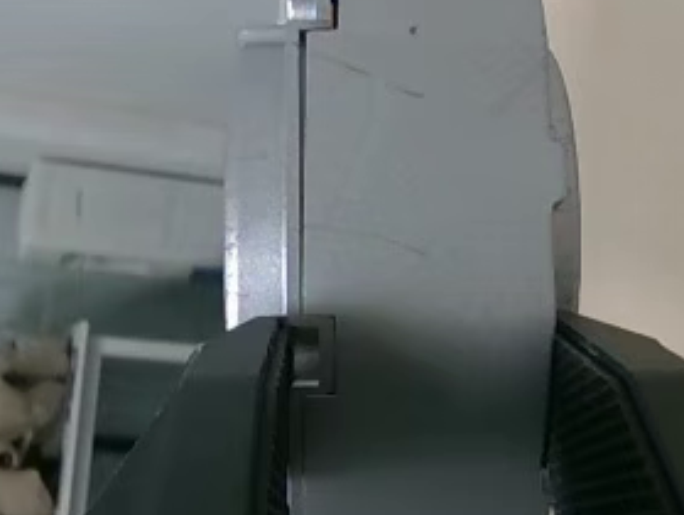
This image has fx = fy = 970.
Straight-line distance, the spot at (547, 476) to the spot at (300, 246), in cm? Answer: ~3.2 cm.
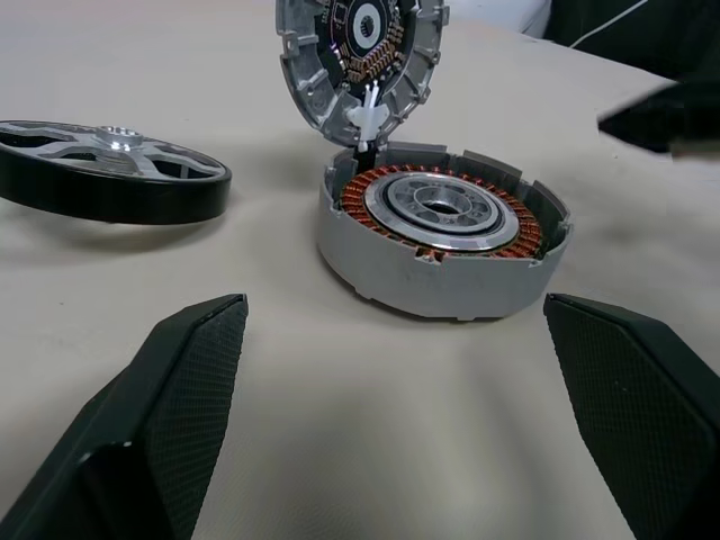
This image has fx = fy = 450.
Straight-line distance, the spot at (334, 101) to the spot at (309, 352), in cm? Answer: ~9.6 cm.
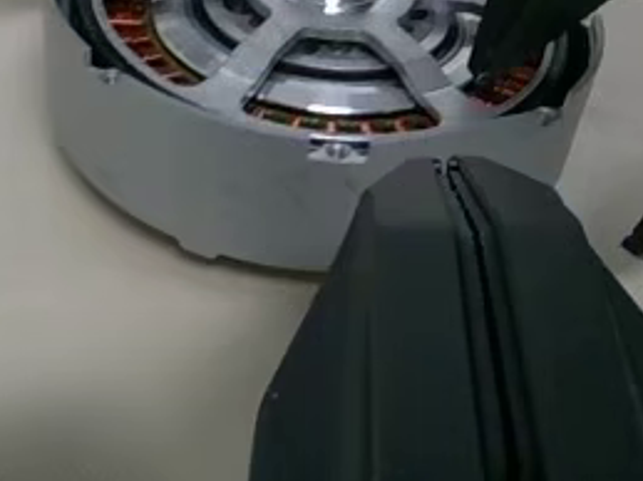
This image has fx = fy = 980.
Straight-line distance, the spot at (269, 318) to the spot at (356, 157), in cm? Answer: ~2.7 cm.
